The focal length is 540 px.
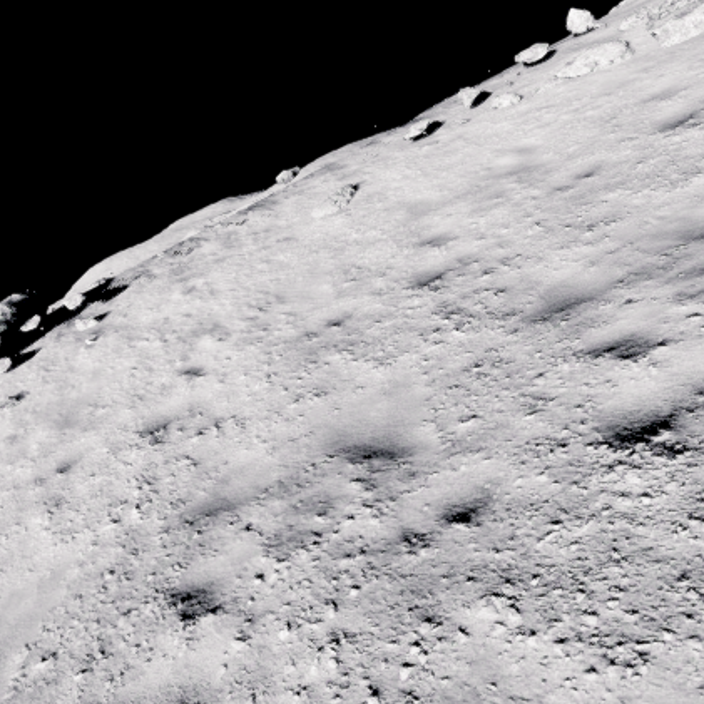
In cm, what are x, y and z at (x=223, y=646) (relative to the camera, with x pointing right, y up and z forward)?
(-90, -209, 371)

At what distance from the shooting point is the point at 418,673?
9.36ft

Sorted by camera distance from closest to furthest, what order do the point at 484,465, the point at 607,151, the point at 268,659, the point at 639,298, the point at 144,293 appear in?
the point at 268,659 → the point at 484,465 → the point at 639,298 → the point at 607,151 → the point at 144,293

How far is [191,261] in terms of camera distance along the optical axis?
12718mm

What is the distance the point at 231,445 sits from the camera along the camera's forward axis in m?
6.21

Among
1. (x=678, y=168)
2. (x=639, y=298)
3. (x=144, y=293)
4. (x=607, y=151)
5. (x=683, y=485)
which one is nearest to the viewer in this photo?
(x=683, y=485)

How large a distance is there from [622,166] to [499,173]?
215cm

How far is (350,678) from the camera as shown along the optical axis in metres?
3.03

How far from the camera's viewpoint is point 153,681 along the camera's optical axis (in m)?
3.74

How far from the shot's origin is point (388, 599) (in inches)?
133

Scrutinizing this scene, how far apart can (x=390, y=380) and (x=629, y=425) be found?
2.77m

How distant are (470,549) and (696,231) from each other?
4.25 m

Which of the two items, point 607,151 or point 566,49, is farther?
point 566,49

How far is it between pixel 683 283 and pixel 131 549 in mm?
5898

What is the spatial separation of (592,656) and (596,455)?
4.75ft

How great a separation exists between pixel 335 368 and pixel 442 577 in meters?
3.56

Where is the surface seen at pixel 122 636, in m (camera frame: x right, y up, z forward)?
(-1.85, -2.32, 4.31)

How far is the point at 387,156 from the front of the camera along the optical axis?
41.3 feet

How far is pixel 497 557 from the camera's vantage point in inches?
129

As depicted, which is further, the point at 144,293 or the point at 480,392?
the point at 144,293

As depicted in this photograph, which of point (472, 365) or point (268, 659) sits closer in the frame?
point (268, 659)

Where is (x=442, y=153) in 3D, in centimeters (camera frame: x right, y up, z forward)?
(186, 396, 1101)

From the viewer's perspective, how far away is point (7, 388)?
408 inches
